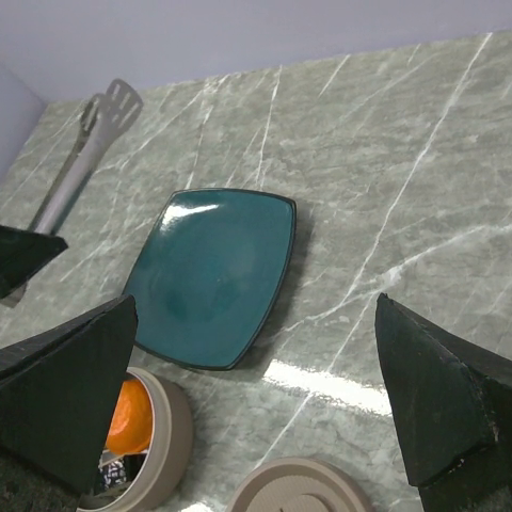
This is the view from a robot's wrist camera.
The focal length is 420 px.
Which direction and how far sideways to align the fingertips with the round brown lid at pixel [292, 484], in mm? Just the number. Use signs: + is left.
-23
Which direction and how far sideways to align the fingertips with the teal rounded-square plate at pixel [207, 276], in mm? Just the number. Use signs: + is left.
57
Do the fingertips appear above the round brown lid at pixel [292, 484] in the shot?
yes
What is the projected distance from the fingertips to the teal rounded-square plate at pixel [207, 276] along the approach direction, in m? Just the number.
0.171
